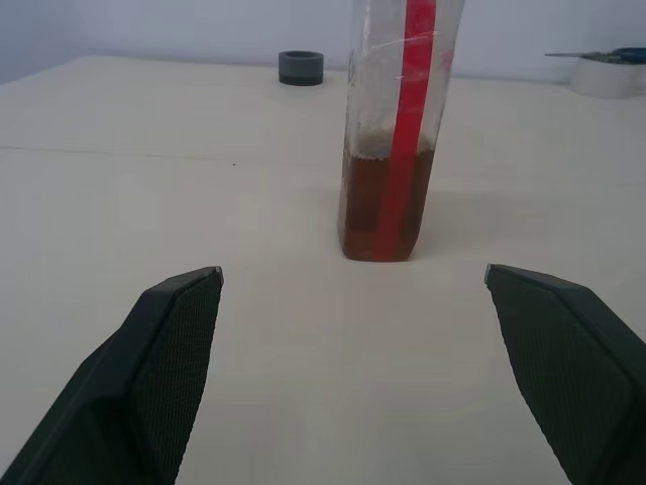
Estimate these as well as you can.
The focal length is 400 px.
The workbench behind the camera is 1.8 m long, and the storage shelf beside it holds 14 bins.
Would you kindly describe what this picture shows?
Two dark gripper fingers are open over a pale surface, facing a clear container with a red stripe and some brown liquid inside, with a dark grey round object and a white object with a tool on it further back.
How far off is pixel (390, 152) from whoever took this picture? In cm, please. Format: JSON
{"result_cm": 20.2}
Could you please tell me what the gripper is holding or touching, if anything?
The gripper is not holding or touching anything.
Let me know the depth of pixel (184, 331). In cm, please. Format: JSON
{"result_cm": 7.5}
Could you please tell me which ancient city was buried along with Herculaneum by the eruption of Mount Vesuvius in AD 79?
Pompeii was buried along with Herculaneum by that eruption.
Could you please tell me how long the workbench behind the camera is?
The workbench behind the camera is 1.8 m long.
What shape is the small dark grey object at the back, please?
A short cylinder
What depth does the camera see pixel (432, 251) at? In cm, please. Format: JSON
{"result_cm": 24.5}
